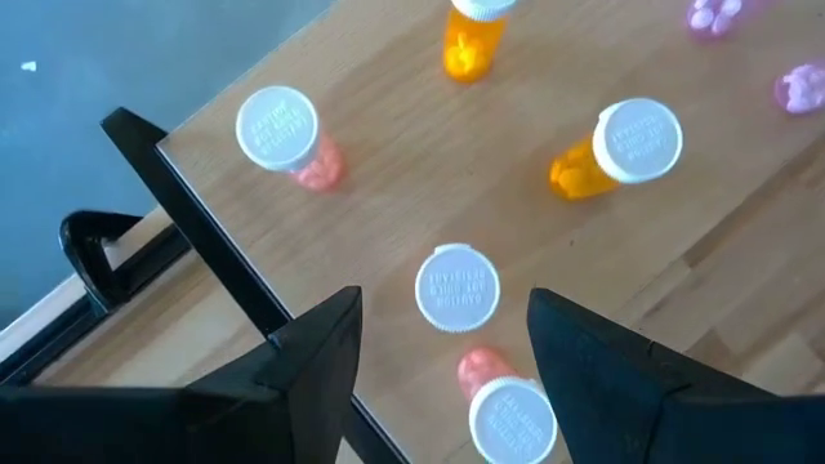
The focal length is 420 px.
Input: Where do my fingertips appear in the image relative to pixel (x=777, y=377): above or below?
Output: above
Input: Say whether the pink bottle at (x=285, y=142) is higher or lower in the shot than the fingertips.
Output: higher
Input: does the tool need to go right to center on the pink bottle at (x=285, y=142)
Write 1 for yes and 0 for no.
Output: 0
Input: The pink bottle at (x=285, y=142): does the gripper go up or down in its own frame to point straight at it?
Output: up
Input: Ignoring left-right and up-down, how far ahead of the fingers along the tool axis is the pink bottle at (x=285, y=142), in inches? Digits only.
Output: 1.4
